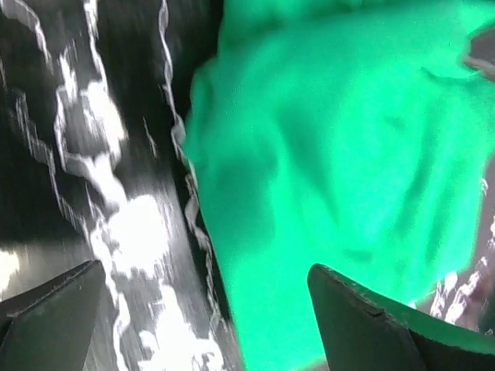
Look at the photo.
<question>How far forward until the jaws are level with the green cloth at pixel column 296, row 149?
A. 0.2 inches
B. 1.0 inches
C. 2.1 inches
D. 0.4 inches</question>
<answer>C</answer>
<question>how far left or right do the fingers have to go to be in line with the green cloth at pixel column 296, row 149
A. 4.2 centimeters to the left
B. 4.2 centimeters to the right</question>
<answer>B</answer>
